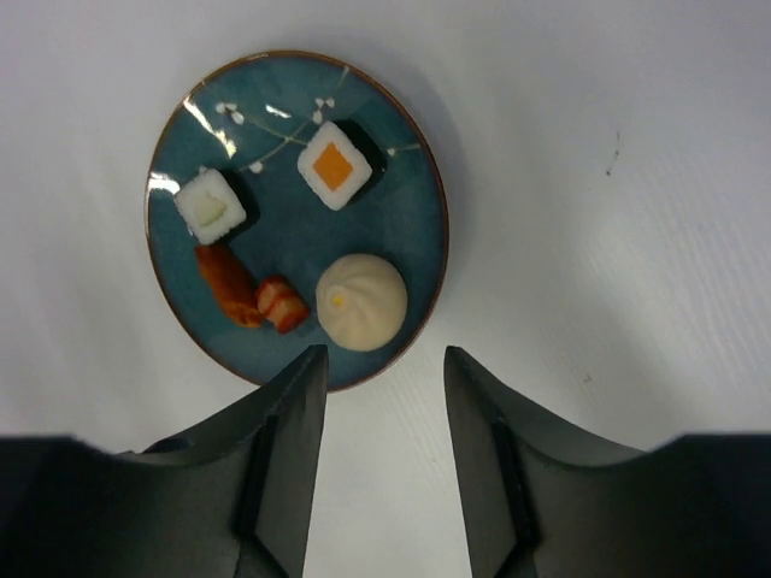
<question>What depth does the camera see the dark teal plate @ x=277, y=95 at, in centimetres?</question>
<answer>28.9 centimetres.</answer>
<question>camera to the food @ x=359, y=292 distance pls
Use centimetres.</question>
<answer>26.7 centimetres.</answer>
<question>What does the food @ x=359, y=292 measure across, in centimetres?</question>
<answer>5.3 centimetres.</answer>
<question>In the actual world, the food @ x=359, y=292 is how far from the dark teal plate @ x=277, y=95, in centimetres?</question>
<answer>13.4 centimetres.</answer>
